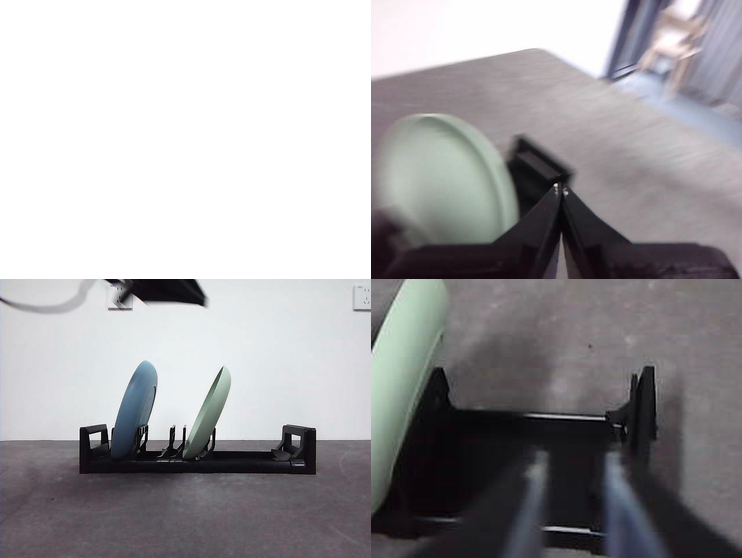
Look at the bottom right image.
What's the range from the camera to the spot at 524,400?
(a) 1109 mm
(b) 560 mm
(b) 560 mm

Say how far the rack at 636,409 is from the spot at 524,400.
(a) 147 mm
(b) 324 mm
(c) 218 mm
(a) 147 mm

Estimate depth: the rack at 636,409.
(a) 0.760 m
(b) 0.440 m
(b) 0.440 m

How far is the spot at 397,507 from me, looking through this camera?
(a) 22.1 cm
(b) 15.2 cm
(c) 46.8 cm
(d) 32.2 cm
(c) 46.8 cm

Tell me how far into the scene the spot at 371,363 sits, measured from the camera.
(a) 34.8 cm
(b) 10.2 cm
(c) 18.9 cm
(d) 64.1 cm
(a) 34.8 cm

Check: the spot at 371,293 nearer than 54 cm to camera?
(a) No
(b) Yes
(a) No

